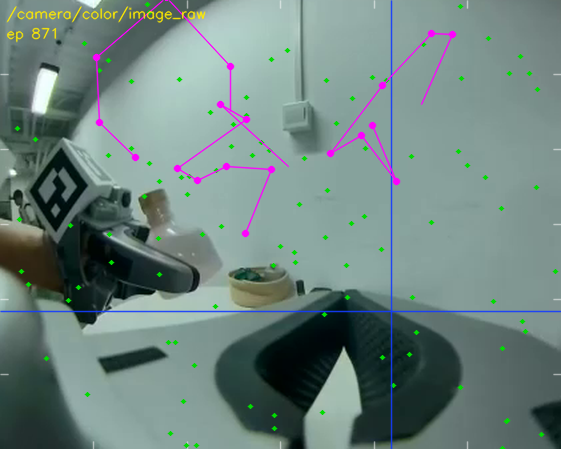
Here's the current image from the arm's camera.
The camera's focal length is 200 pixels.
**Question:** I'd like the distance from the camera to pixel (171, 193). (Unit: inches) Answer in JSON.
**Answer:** {"answer_in": 39.5}

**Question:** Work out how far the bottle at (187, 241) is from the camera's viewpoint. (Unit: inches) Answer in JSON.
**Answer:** {"answer_in": 7.9}

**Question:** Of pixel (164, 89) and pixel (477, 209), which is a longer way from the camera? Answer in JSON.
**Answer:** {"answer": "pixel (164, 89)"}

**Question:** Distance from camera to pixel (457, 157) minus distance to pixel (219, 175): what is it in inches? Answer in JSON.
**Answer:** {"answer_in": -16.5}

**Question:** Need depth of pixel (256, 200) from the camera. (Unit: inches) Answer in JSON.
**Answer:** {"answer_in": 29.4}

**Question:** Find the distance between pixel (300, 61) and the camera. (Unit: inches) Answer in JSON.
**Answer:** {"answer_in": 22.5}

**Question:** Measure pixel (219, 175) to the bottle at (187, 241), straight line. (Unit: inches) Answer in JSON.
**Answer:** {"answer_in": 26.5}

